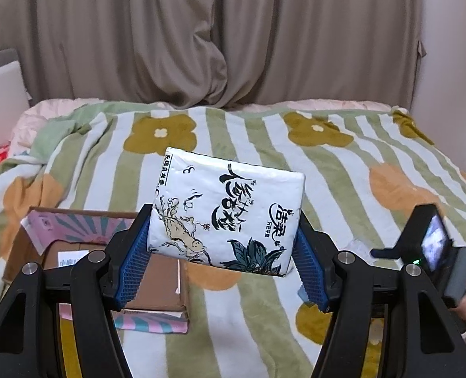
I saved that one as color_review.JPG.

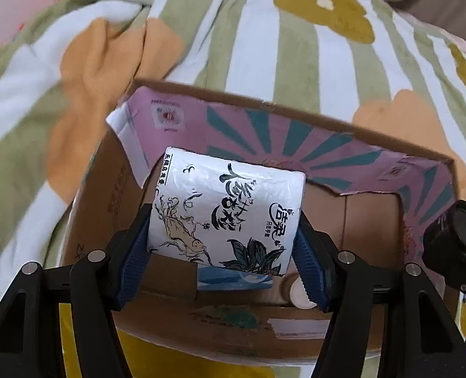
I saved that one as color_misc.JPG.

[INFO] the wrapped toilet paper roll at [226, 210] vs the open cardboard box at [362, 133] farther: The open cardboard box.
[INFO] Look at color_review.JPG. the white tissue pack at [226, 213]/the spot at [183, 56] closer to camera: The white tissue pack at [226, 213].
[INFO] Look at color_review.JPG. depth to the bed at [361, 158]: 0.64 meters.
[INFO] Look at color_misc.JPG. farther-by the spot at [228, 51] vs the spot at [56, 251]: 0.11 meters.
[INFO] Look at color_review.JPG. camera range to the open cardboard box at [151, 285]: 0.39 meters.
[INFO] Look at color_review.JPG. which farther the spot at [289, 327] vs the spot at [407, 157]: The spot at [407, 157].
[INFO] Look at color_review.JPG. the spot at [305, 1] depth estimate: 0.82 meters.
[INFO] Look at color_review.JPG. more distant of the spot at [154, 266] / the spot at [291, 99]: The spot at [291, 99].
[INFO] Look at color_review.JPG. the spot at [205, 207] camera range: 0.10 meters.
